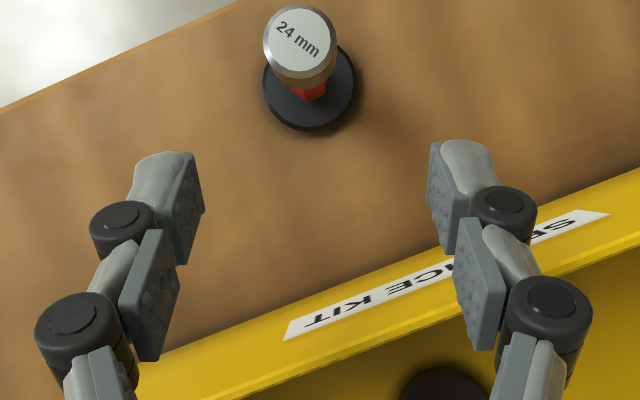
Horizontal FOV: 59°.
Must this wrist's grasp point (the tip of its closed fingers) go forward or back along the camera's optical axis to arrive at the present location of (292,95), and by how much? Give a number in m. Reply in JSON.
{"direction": "forward", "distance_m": 0.126}

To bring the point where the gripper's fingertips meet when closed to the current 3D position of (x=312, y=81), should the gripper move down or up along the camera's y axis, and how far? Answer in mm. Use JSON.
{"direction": "up", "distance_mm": 40}

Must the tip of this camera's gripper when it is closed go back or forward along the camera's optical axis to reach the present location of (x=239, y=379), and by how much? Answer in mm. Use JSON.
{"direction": "forward", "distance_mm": 42}

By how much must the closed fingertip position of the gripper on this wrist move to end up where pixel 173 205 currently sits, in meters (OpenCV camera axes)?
(-0.029, 0.001, -0.013)

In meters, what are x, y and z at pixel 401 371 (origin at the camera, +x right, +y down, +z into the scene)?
(0.038, 0.079, 0.260)

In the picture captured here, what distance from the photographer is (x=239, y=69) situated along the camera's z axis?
26.5 centimetres

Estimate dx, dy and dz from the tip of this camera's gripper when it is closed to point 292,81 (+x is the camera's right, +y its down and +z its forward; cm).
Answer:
(-0.8, -4.0, 5.8)

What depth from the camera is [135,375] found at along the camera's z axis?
102 mm

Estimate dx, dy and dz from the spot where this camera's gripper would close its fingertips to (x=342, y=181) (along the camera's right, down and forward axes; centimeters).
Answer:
(1.2, -0.9, 13.5)

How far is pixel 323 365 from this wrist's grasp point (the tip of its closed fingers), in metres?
0.059

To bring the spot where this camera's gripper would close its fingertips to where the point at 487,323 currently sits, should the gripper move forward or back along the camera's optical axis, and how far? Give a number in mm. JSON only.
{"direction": "back", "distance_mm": 31}

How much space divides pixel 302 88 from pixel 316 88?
0.032 meters

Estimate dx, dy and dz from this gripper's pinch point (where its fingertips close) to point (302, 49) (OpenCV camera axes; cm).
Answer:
(-0.4, -4.8, 4.9)

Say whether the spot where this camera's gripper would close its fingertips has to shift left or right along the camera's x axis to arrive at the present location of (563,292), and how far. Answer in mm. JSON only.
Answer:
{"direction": "right", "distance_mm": 41}

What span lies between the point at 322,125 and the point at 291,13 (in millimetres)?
82

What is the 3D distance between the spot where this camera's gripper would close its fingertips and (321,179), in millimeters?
135

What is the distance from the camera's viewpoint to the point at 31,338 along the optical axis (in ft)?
0.888

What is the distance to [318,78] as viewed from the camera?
189 mm

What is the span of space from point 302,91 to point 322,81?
0.097 feet

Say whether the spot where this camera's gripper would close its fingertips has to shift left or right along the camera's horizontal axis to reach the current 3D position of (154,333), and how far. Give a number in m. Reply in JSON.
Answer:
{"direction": "left", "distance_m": 0.029}
